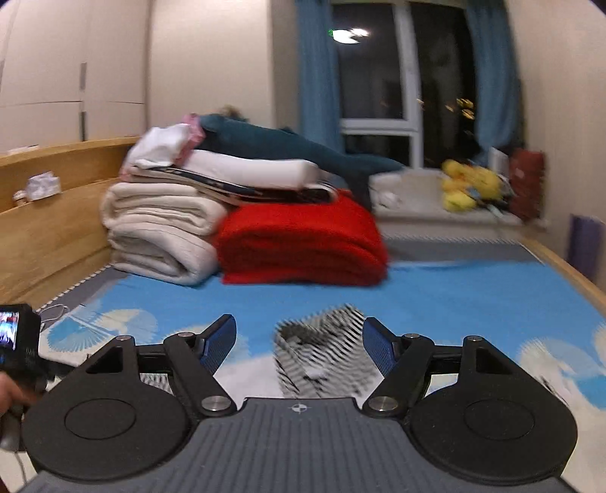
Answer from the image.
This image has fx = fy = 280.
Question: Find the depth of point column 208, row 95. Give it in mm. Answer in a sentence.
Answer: Point column 208, row 95 is at a depth of 1279 millimeters.

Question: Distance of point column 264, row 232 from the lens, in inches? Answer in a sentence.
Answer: Point column 264, row 232 is at a depth of 33.8 inches.

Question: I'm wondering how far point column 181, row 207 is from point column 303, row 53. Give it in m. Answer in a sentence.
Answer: Measured in 3D, the distance from point column 303, row 53 to point column 181, row 207 is 1.389 meters.

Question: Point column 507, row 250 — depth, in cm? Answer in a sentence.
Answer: From the viewpoint of this photo, point column 507, row 250 is 106.5 centimeters away.

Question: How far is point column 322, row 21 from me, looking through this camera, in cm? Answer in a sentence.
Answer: Along the camera's viewing axis, point column 322, row 21 is 149.5 centimeters out.

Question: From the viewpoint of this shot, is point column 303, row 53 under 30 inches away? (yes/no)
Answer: No

